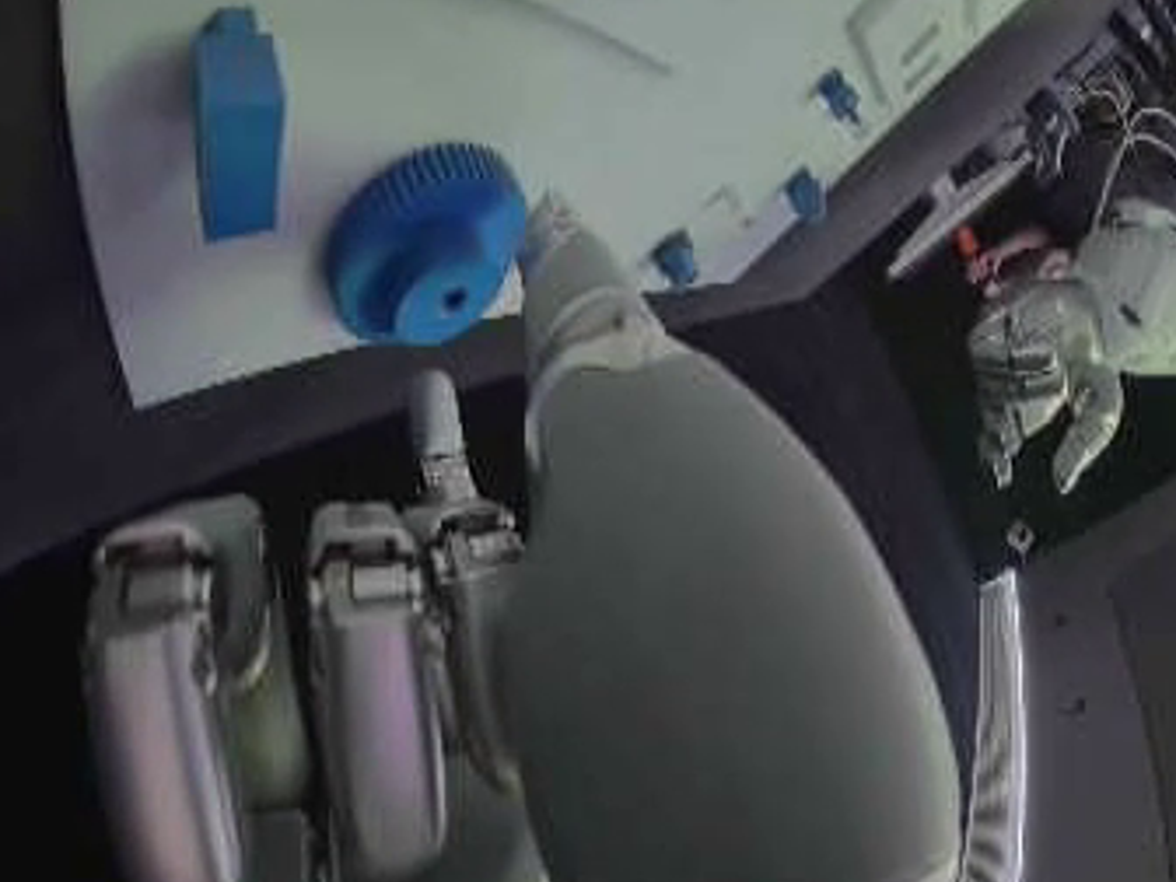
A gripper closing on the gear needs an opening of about 2.3 inches.
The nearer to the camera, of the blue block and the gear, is the blue block.
